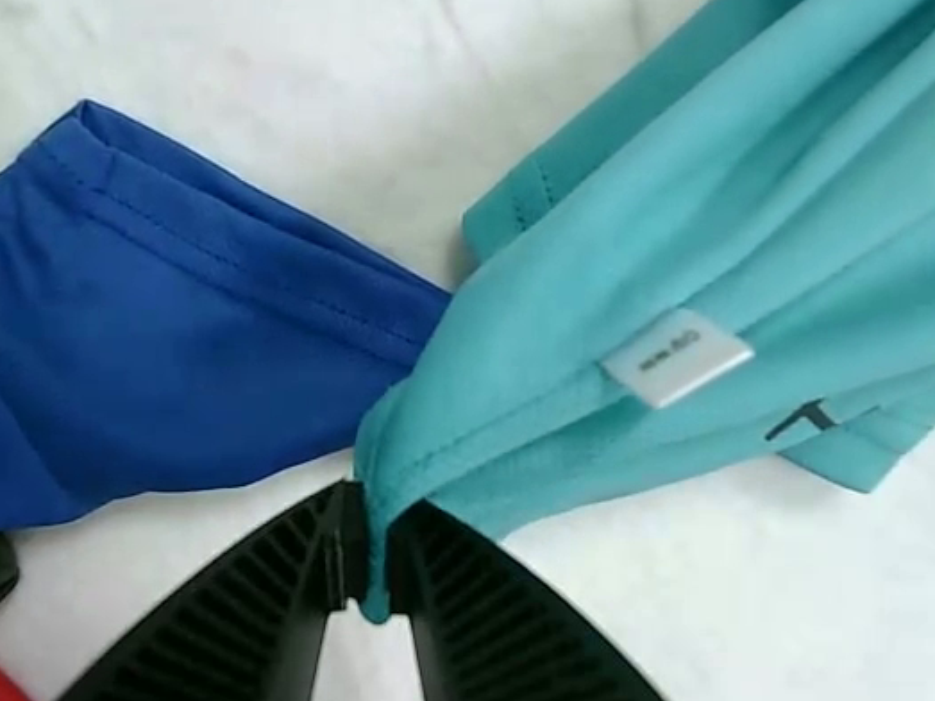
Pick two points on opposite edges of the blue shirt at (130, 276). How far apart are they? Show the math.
Physical size ~ 8.9 cm
Opposite edges: (94, 102), (175, 490)
Size in pixels = sqrt((175 - 94)**2 + (490 - 102)**2) = 396 px
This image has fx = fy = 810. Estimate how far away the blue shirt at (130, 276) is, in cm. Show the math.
Distance from the camera = focal length * physical size / size in pixels = 810 * 8.9 / 396 = 18.2 cm
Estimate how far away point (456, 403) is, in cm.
12.9
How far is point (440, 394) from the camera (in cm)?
13.0
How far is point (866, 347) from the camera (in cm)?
13.7
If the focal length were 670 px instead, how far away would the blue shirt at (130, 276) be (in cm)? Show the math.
Distance from the camera = focal length * physical size / size in pixels = 670 * 8.9 / 396 = 15.1 cm
